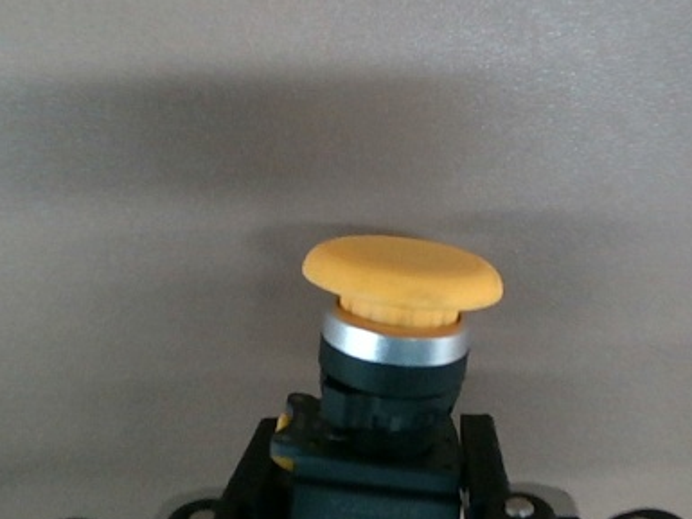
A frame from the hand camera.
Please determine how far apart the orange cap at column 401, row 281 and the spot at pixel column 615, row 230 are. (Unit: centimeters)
Somewhere around 5.8 cm.
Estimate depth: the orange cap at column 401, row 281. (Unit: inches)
Its depth is about 5.3 in.
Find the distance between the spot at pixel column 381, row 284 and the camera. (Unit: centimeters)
About 13.5 cm.
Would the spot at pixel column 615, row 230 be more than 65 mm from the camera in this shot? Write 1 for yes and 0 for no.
1
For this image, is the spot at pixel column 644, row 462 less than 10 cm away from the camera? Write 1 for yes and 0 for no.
0
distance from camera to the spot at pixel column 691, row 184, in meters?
I'd estimate 0.154 m.
